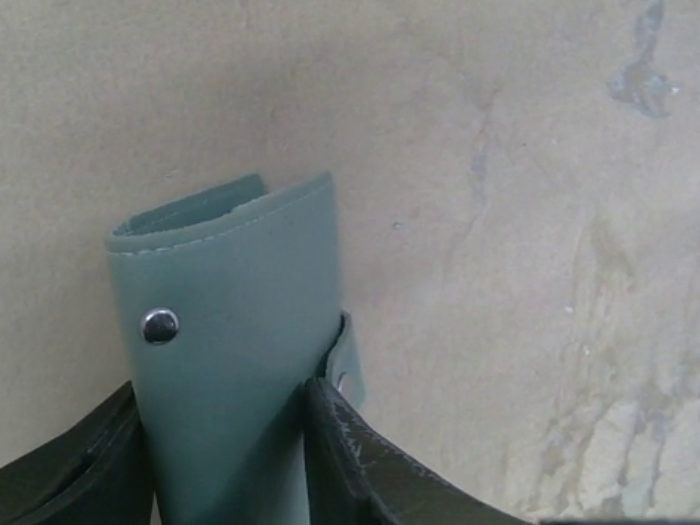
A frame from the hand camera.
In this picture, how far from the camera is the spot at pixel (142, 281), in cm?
12.5 cm
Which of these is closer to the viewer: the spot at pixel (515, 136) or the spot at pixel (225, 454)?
The spot at pixel (225, 454)
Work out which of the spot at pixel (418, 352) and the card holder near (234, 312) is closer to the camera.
The card holder near (234, 312)
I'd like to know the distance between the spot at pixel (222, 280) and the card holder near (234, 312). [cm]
0.8 cm
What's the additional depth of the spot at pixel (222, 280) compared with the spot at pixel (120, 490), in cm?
3.7 cm
